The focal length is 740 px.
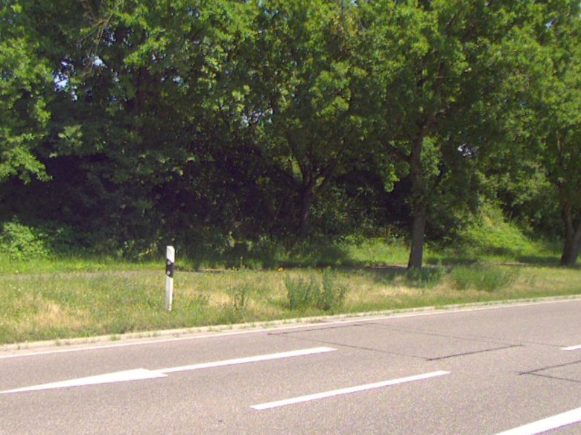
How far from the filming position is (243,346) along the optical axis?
32.3ft

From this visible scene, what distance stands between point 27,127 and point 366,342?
42.6 feet

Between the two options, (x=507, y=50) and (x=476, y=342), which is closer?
(x=476, y=342)

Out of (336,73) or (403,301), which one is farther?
(336,73)

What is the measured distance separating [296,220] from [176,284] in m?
17.0

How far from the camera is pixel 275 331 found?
11.4m

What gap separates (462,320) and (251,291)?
3.90 meters

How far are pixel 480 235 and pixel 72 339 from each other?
36842 millimetres

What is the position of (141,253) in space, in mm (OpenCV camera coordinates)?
(-4500, 1040, 21980)

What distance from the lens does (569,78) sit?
20.7m

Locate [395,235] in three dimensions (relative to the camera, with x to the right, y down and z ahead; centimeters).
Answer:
(491, 85, 3816)

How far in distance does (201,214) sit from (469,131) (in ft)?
42.0

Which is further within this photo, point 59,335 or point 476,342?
point 476,342

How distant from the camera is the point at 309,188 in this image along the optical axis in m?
36.5

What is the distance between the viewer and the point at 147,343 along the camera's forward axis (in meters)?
9.79

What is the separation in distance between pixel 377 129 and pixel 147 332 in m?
11.9

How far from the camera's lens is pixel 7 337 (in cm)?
910

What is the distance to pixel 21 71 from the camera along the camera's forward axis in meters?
18.5

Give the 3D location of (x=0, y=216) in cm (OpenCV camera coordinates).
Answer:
(-897, -3, 2182)

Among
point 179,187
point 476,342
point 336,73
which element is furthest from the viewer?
point 179,187

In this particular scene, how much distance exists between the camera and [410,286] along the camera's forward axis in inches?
689

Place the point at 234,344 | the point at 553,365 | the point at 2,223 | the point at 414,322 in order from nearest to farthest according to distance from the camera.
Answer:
the point at 553,365 < the point at 234,344 < the point at 414,322 < the point at 2,223

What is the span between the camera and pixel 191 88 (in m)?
23.0
